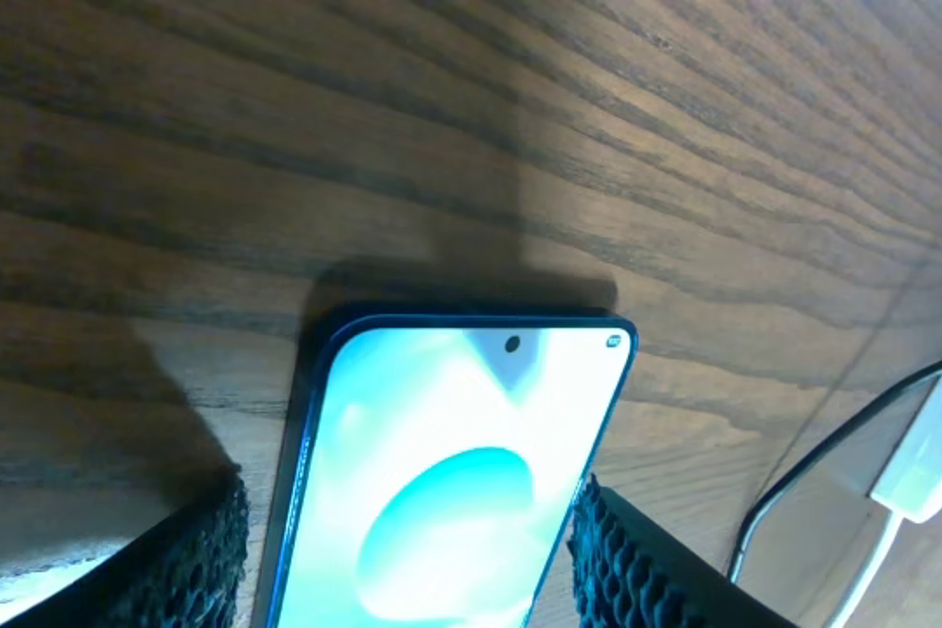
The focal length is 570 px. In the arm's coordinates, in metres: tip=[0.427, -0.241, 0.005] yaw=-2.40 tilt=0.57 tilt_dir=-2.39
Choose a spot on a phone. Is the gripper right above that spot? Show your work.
Phone: at (459, 409)
Going straight down, the gripper lands at: (380, 485)
Error right in the image ≈ 0.017 m
Error up in the image ≈ 0.011 m
Image right, in the arm's axes = (cos(yaw), sin(yaw)) = (cos(-2.40), sin(-2.40)) = (-0.737, -0.675)
Image up, in the arm's axes = (-sin(yaw), cos(yaw)) = (0.675, -0.737)
Move = error right × image right + error up × image up = 0.017 × (-0.737, -0.675) + 0.011 × (0.675, -0.737) = (-0.005, -0.020) m
Target = tip + move = (0.427, -0.241) + (-0.005, -0.020) = (0.422, -0.261) m
Length of the move = √((-0.005)² + (-0.020)²) = 0.021 m
Lined up (within 0.02 m)? 0.021 ≥ 0.02, so no
